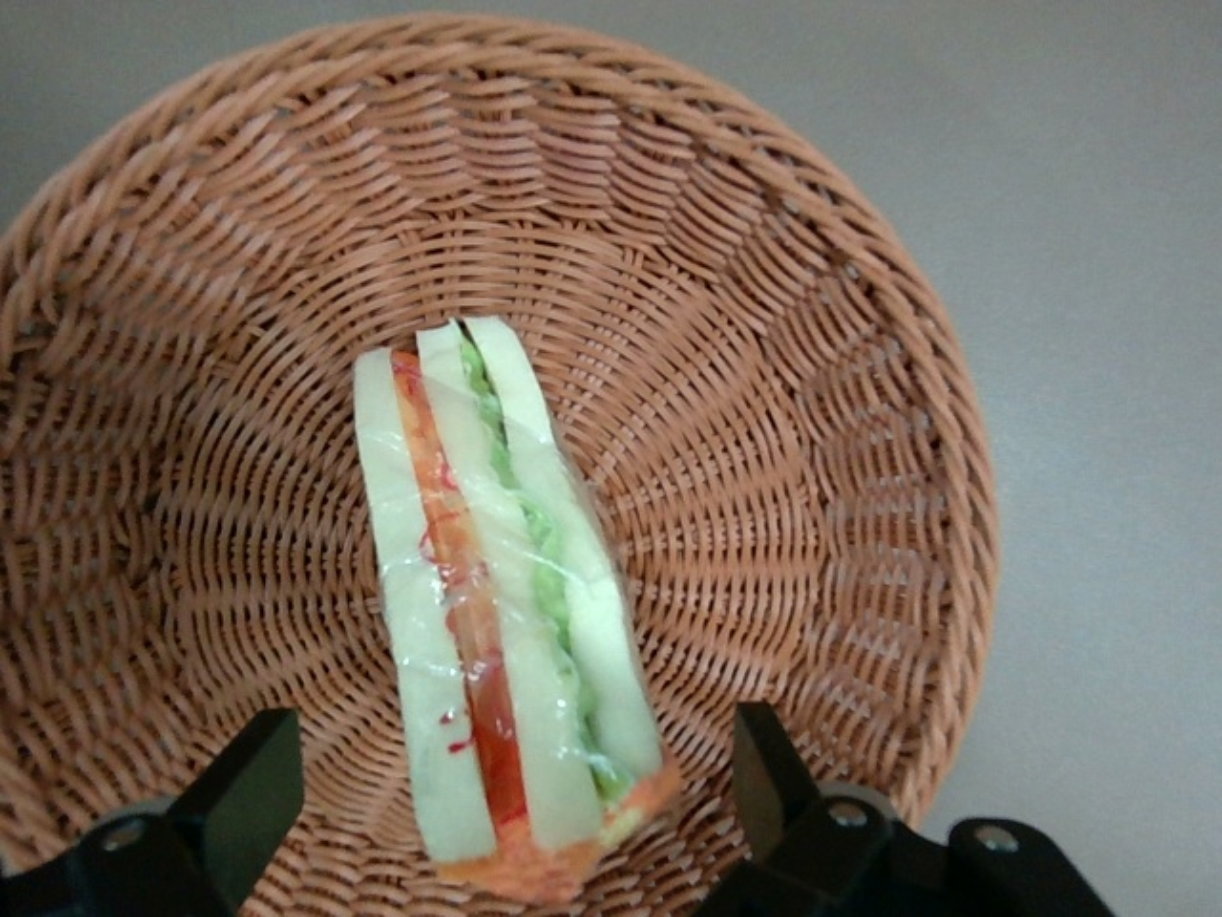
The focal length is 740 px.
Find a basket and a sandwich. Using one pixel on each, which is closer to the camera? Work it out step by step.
Basket: at (350, 186), depth ≈ 21.3 cm
Sandwich: at (541, 763), depth ≈ 16.2 cm
Depths: 16.2 < 21.3
Closer to the camera: sandwich
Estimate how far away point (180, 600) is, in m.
0.24
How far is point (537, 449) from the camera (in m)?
0.19
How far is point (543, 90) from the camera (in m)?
0.19
